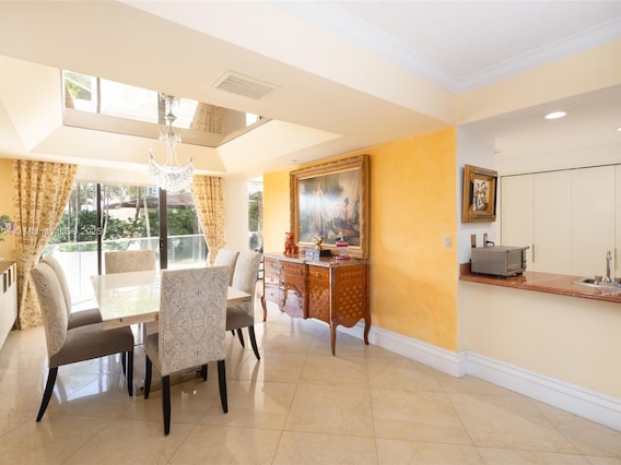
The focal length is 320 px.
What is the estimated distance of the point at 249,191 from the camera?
22.1 ft

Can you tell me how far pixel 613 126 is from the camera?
2846 millimetres

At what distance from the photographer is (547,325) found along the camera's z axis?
2488mm

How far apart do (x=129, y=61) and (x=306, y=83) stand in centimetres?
98

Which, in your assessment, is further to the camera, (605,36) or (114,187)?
(114,187)

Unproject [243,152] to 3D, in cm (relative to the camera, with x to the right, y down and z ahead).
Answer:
(-98, -117, 466)

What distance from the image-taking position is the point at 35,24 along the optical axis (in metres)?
1.41

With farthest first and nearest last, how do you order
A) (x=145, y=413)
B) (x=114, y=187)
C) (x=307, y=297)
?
(x=114, y=187)
(x=307, y=297)
(x=145, y=413)

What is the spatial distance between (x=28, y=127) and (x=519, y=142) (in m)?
5.00

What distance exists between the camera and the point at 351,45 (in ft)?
6.62

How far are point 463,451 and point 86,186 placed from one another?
5476mm

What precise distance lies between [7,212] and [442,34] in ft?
17.1

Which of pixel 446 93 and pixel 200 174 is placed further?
pixel 200 174

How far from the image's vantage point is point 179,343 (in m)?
2.14

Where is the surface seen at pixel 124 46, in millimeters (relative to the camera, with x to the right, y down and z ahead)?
(-915, -916, 1576)

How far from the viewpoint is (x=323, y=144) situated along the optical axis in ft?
11.7

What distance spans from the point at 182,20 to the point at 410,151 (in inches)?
93.8

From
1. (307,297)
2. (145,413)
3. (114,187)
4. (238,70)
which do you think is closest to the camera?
(238,70)

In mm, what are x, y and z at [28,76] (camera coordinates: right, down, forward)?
(-2164, -1198, 2471)

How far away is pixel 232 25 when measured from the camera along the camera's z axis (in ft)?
5.10

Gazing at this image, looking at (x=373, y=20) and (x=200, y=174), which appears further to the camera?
(x=200, y=174)

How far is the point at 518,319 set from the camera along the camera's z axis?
2656mm

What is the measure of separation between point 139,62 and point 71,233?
13.1ft
